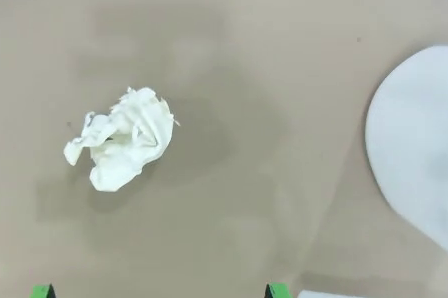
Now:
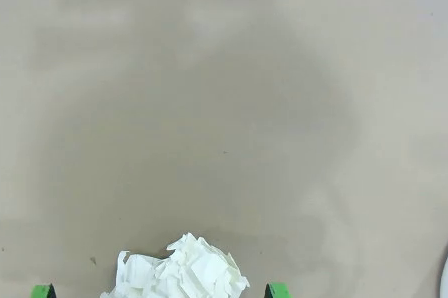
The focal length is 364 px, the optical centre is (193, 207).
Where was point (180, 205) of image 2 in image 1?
[128, 73]
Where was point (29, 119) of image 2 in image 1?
[30, 24]
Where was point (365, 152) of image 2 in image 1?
[258, 30]
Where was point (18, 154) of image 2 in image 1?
[21, 47]
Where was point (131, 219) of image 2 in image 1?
[95, 86]
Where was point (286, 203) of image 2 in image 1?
[203, 69]
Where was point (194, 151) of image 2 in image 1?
[134, 35]
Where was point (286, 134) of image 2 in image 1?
[195, 20]
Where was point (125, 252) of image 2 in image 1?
[91, 113]
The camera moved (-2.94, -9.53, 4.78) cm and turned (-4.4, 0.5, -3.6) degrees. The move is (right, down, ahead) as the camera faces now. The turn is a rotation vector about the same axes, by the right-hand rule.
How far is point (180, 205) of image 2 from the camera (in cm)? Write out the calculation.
Match in image 1: (128, 73)
Lens distortion: too large to triangulate
Depth ≈ 14.7 cm
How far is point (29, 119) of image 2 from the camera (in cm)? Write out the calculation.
Match in image 1: (30, 24)
Lens distortion: too large to triangulate
Depth ≈ 12.5 cm
